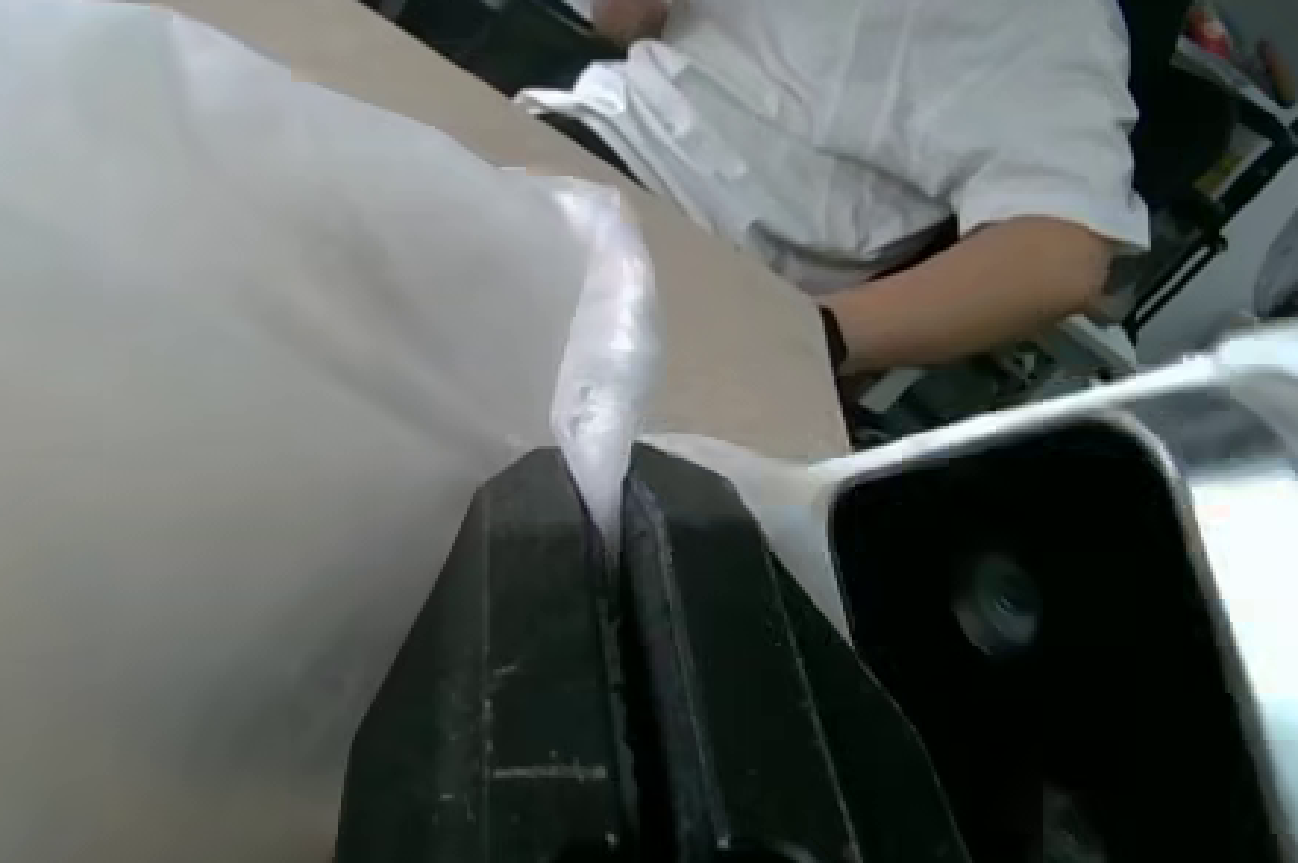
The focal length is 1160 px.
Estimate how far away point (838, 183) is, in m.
1.056
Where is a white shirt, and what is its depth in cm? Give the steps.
Pixel: (853, 86)
Endpoints: (577, 119), (1124, 48)
Size in the image = √((1124 - 577)² + (119 - 48)²) = 552 px
Real size ≈ 47.8 cm
Distance = focal length · real size / size in the image = 1160 · 47.8 / 552 = 100.4 cm
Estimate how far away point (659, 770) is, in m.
0.063
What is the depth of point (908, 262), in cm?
107.3
